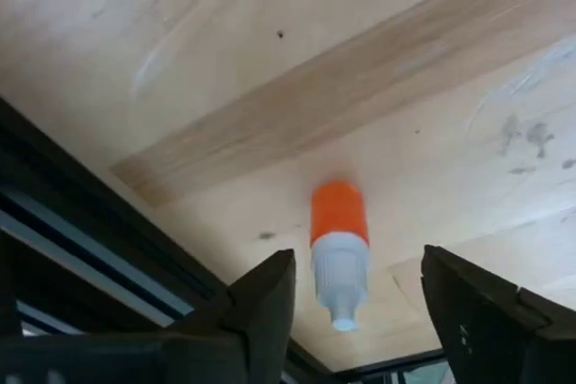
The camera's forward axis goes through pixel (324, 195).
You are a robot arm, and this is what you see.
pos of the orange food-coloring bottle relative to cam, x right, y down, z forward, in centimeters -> (0.5, 0.6, 11.1)
